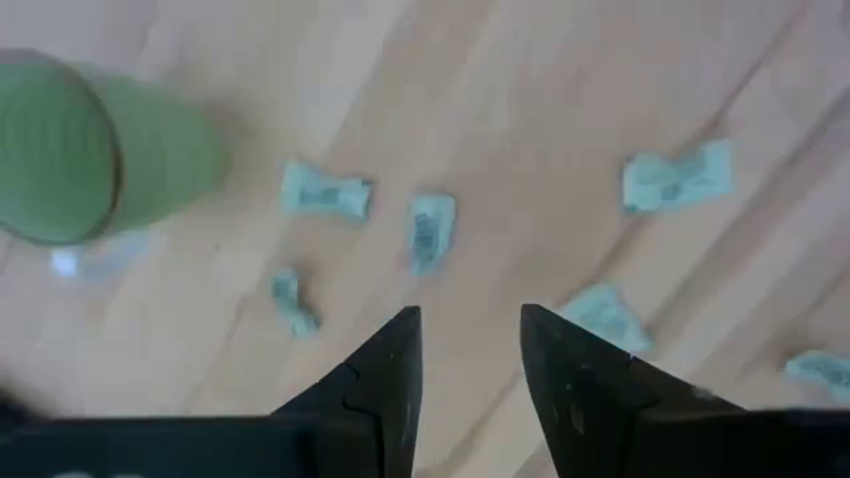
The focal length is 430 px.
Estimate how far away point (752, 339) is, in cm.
26.9
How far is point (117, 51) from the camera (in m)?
0.29
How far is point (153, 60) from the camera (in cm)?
28.4
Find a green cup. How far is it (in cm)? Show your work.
Pixel: (113, 154)
Edges: (113, 75), (113, 231)
Apparent size = 231 − 75 = 156 px
True size ≈ 7.5 cm
Distance = focal length × true size / apparent size = 430 × 7.5 / 156 = 20.7 cm
